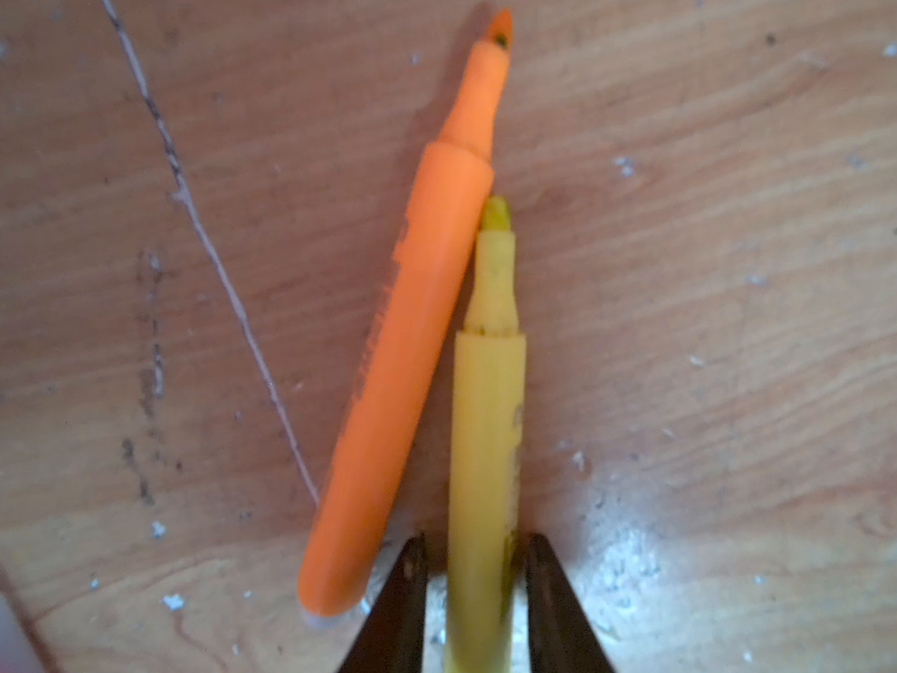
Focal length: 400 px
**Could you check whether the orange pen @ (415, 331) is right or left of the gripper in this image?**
Left

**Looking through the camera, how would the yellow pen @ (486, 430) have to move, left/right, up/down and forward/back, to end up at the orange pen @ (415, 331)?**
1.4 cm left / 1.8 cm up / 0.1 cm forward

